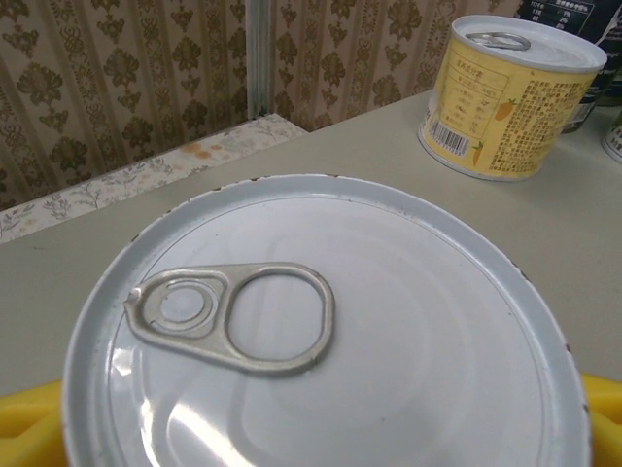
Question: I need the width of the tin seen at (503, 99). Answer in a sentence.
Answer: Side to side, the width of the tin seen at (503, 99) is about 0.068 meters.

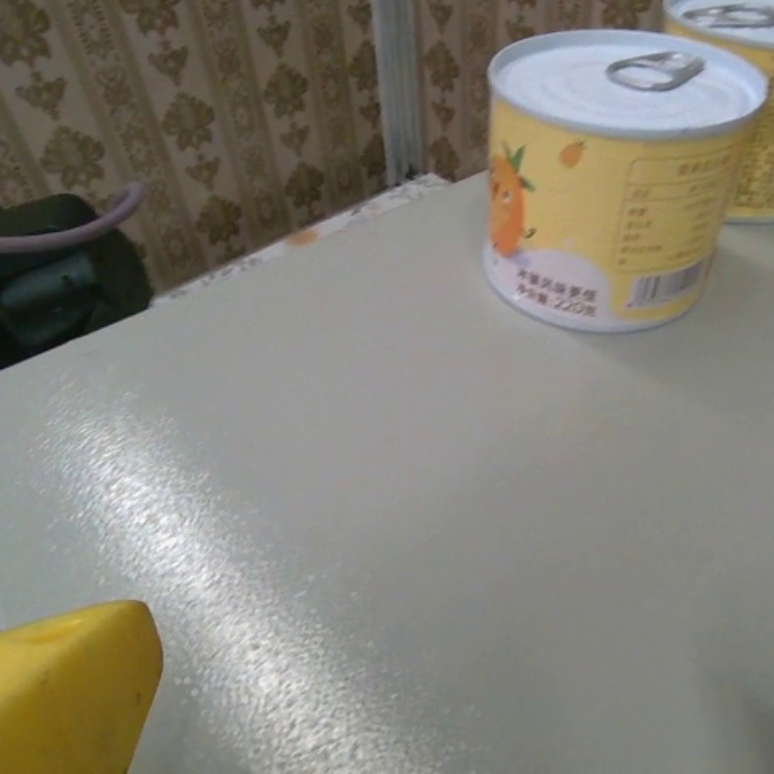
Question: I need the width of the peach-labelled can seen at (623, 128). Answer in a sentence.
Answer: Side to side, the width of the peach-labelled can seen at (623, 128) is about 0.067 meters.

